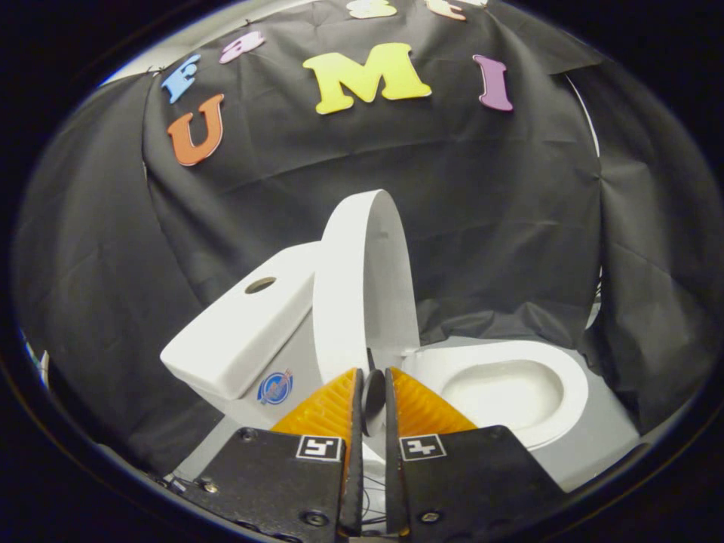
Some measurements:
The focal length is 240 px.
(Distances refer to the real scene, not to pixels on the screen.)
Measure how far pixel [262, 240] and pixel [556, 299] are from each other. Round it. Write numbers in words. one hundred forty centimetres
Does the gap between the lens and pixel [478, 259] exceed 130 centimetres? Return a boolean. false
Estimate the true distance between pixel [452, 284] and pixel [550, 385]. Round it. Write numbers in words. seventy-five centimetres
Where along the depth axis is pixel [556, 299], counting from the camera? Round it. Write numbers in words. eighty-nine centimetres
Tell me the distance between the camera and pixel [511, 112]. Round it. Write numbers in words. fifty-nine centimetres
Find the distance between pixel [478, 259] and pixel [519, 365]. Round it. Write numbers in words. sixty-six centimetres
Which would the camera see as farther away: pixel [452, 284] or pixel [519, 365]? pixel [452, 284]
